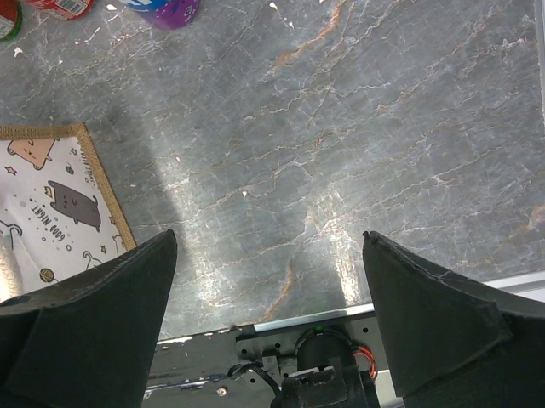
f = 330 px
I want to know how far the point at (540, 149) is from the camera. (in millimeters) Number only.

326

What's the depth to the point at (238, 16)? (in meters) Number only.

0.320

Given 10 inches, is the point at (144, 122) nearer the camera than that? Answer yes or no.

no

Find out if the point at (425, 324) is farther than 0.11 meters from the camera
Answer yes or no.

no

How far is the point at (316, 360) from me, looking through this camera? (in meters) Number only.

0.328

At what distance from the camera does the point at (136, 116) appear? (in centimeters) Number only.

34.7

